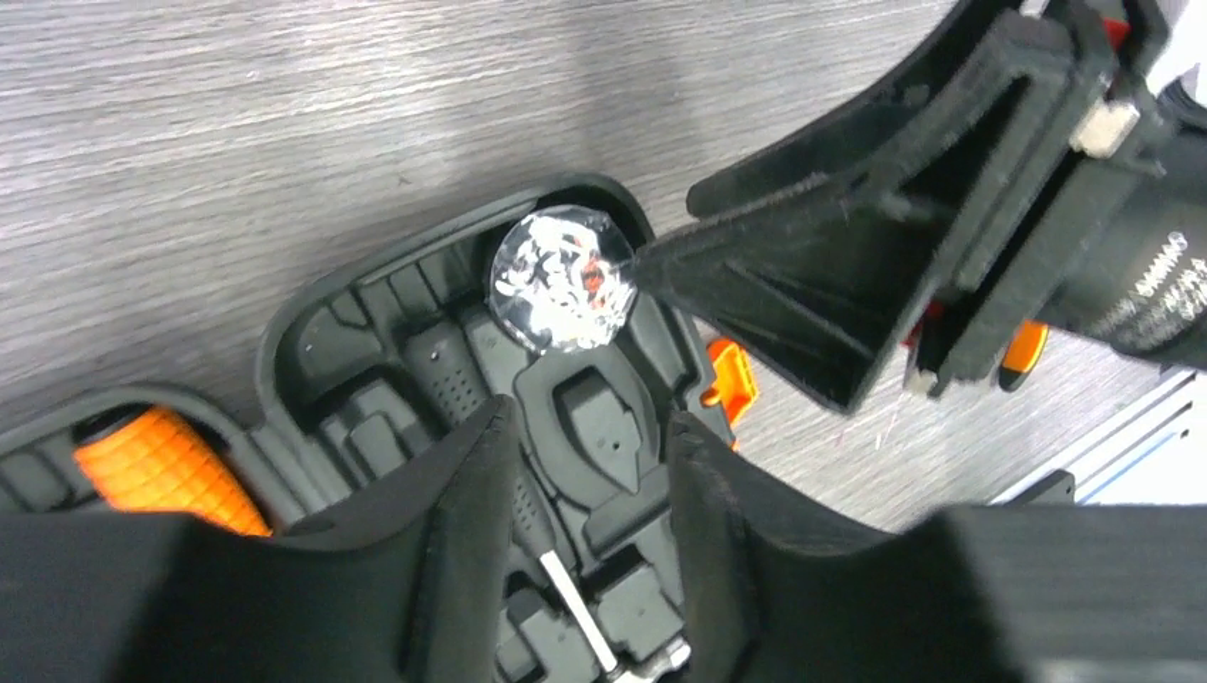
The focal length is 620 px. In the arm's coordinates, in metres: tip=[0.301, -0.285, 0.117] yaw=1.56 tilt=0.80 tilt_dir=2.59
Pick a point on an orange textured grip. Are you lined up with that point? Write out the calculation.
Orange textured grip: at (153, 468)
Going straight down, the gripper lands at: (484, 351)
Gap right in the picture ≈ -0.100 m
Gap up in the picture ≈ -0.021 m
Picture right, in the arm's axes = (cos(yaw), sin(yaw)) = (cos(1.56), sin(1.56)) = (0.011, 1.000)
Picture up, in the arm's axes = (-sin(yaw), cos(yaw)) = (-1.000, 0.011)
Move = gap right × picture right + gap up × picture up = -0.100 × (0.011, 1.000) + (-0.021) × (-1.000, 0.011) = (0.020, -0.100) m
New position = tip + move = (0.301, -0.285) + (0.020, -0.100) = (0.321, -0.385) m
Distance to move = √(0.020² + (-0.100)²) = 0.102 m
Lined up (within 0.02 m)? 0.102 ≥ 0.02, so no
